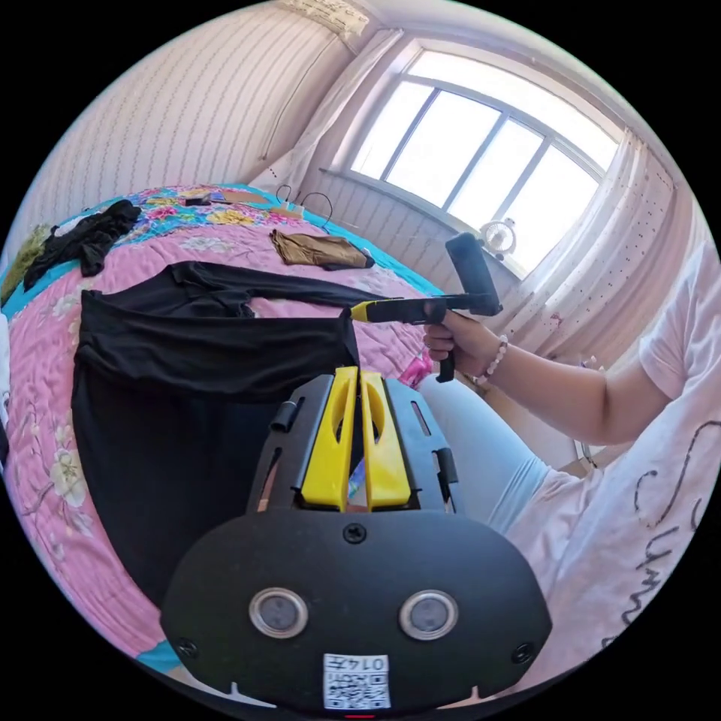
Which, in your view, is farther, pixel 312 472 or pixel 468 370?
pixel 468 370

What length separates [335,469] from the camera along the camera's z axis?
0.07m

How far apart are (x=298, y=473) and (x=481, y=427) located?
0.40 m

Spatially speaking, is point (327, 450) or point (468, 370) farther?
point (468, 370)

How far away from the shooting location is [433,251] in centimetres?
145.2

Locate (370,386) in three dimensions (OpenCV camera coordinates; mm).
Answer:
(3, 10, 109)

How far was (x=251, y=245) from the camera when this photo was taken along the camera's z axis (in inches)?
22.15

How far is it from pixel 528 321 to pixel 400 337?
4.157ft

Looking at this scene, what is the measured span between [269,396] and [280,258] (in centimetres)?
51.9

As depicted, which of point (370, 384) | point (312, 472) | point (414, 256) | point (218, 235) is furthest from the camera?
point (414, 256)

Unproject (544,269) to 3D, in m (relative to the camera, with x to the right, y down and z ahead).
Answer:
(1.215, -0.661, 1.023)

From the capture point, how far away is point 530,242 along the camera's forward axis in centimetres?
112.0

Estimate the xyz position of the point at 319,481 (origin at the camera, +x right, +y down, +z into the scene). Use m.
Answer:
(-0.015, 0.038, 0.063)

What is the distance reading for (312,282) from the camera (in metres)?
0.53

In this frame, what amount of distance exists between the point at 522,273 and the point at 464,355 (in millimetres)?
1518

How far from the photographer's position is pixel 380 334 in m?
0.52

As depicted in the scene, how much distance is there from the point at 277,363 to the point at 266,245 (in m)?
0.55

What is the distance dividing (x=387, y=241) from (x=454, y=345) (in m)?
1.65

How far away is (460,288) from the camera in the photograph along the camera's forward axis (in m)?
1.50

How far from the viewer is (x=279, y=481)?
0.06m

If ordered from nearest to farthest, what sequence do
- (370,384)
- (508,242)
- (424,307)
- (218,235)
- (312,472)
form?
(312,472), (370,384), (424,307), (218,235), (508,242)

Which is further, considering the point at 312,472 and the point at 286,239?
the point at 286,239

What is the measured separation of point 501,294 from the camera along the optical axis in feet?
4.46
